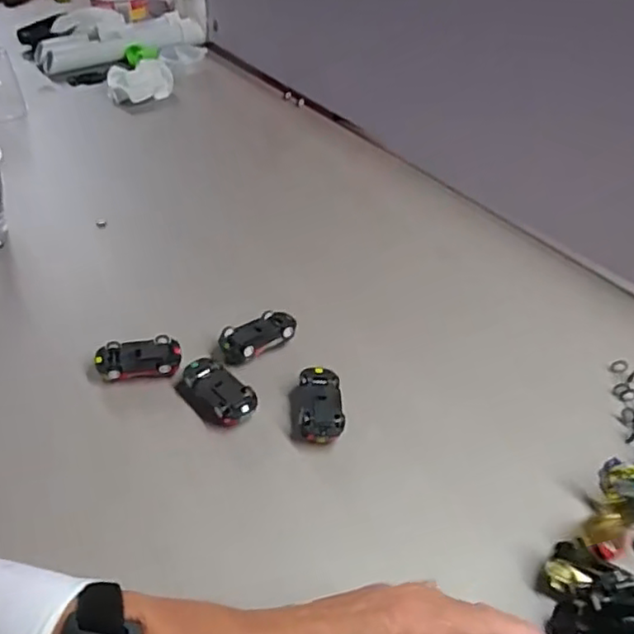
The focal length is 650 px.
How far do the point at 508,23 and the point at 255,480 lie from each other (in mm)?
811

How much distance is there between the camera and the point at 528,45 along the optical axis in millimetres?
1011

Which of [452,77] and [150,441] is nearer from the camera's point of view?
[150,441]

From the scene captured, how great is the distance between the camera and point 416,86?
106.4 centimetres

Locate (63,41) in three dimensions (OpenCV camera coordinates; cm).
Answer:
(-35.3, -37.4, 89.4)

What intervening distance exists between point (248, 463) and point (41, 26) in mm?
785

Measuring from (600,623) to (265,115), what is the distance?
2.267 feet

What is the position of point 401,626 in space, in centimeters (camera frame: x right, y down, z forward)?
(3.7, 13.9, 28.2)

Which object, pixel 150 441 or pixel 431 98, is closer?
pixel 150 441

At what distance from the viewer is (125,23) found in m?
0.925

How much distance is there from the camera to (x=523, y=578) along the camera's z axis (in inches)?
15.57

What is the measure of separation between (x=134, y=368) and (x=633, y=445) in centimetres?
36.2

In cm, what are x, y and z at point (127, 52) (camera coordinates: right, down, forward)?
(-26.4, -35.5, 89.7)

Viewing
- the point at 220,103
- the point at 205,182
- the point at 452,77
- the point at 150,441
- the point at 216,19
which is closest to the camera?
the point at 150,441

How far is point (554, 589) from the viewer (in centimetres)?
38.5

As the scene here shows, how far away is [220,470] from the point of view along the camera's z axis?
44.7 cm

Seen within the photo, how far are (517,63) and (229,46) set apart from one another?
1.374ft

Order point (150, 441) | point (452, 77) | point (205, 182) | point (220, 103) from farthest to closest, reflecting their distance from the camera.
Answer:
point (452, 77)
point (220, 103)
point (205, 182)
point (150, 441)

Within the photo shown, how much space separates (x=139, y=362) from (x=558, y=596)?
316 mm

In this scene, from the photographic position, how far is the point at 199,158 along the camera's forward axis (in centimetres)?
80.6

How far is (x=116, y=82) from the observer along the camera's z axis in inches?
32.61

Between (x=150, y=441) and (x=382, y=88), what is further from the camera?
(x=382, y=88)

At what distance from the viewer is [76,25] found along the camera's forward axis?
894 mm
